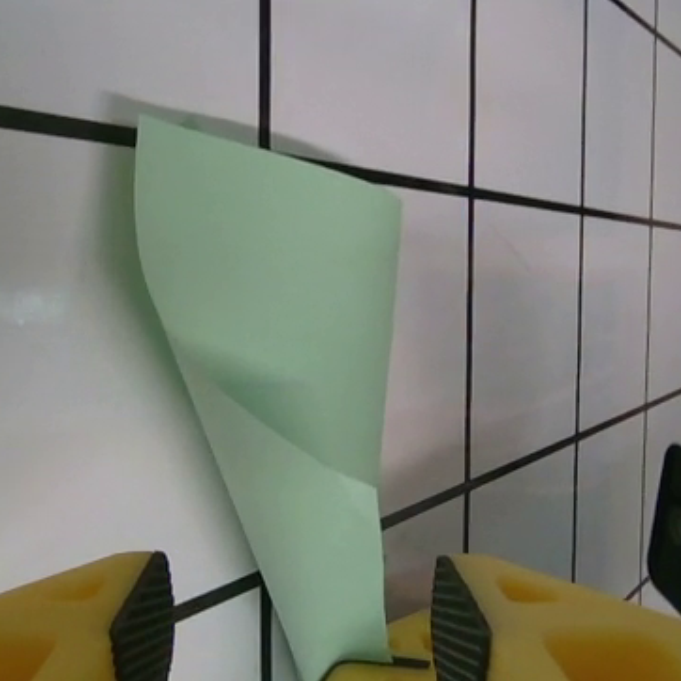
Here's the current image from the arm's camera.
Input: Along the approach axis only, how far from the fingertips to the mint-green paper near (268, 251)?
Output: about 0.092 meters
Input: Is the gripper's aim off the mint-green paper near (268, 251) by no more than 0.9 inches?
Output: yes
